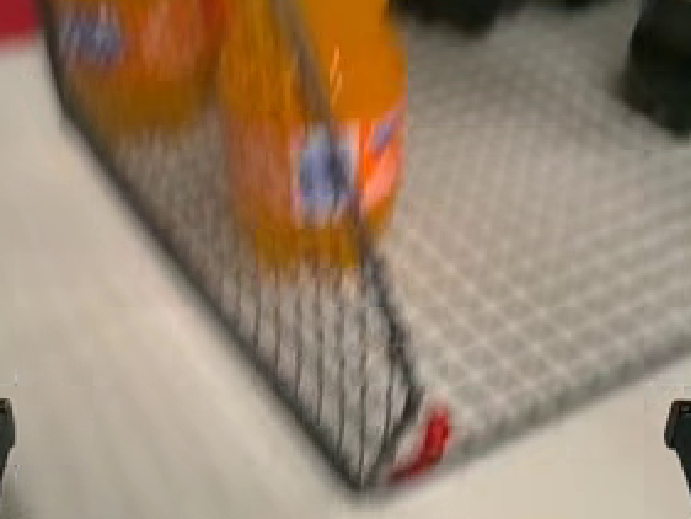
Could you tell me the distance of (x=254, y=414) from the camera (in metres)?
0.310

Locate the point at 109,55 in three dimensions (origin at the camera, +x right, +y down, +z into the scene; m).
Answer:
(-0.096, -0.083, 0.397)

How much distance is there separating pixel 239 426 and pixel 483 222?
13.8 centimetres

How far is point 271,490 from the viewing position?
288 millimetres

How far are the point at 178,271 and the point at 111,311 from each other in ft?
0.101

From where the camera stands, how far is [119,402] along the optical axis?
12.35 inches

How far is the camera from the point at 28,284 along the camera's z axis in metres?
0.357

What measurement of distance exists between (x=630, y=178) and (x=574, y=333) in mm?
99

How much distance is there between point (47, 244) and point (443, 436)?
17.5 cm

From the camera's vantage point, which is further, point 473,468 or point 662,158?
point 662,158

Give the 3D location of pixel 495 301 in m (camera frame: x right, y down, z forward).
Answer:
(0.053, 0.015, 0.354)

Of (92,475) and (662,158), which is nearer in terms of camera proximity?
(92,475)

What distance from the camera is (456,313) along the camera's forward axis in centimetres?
34.9

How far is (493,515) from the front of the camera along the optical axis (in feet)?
0.926

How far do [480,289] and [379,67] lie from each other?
0.091m

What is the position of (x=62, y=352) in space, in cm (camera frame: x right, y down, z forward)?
(-9.8, 3.2, 33.1)

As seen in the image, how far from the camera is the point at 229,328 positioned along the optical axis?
0.341 metres

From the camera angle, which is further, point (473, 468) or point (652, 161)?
point (652, 161)

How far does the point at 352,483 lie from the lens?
290 mm

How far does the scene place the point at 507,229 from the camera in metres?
0.386

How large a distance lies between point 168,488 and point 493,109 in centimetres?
24.3
